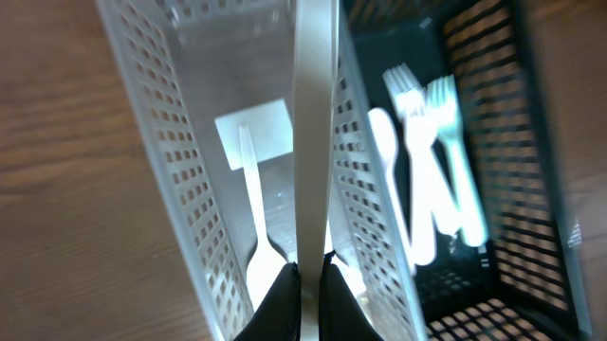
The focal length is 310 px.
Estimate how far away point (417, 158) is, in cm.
26.9
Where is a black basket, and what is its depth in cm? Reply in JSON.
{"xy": [500, 292], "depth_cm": 28.9}
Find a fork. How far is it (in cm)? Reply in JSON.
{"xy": [443, 107], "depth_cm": 26.7}
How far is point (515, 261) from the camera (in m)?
0.263
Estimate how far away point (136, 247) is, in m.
0.256
